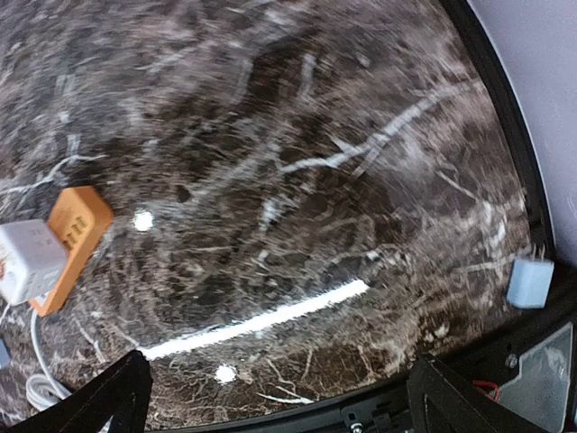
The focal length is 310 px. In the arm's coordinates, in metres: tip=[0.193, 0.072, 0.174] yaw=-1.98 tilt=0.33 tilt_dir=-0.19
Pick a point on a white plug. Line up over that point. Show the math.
White plug: at (32, 254)
Spot straight below the gripper: (296, 255)
Gap right in the image ≈ -0.218 m
Gap up in the image ≈ 0.007 m
Image right, in the arm's axes = (cos(yaw), sin(yaw)) = (cos(-1.98), sin(-1.98)) = (-0.398, -0.917)
Image up, in the arm's axes = (-sin(yaw), cos(yaw)) = (0.917, -0.398)
Move = gap right × image right + gap up × image up = -0.218 × (-0.398, -0.917) + 0.007 × (0.917, -0.398) = (0.093, 0.197) m
Goal = tip + move = (0.193, 0.072) + (0.093, 0.197) = (0.286, 0.269) m
Distance to move = √(0.093² + 0.197²) = 0.218 m
Lined up already (within 0.02 m)? 0.218 ≥ 0.02, so no
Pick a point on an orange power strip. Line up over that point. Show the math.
Orange power strip: at (81, 216)
Spot straight below the gripper: (296, 255)
Gap right in the image ≈ -0.193 m
Gap up in the image ≈ 0.034 m
Image right, in the arm's axes = (cos(yaw), sin(yaw)) = (cos(-1.98), sin(-1.98)) = (-0.398, -0.917)
Image up, in the arm's axes = (-sin(yaw), cos(yaw)) = (0.917, -0.398)
Move = gap right × image right + gap up × image up = -0.193 × (-0.398, -0.917) + 0.034 × (0.917, -0.398) = (0.108, 0.163) m
Goal = tip + move = (0.193, 0.072) + (0.108, 0.163) = (0.301, 0.235) m
Distance to move = √(0.108² + 0.163²) = 0.196 m
Lined up already (within 0.02 m)? 0.196 ≥ 0.02, so no
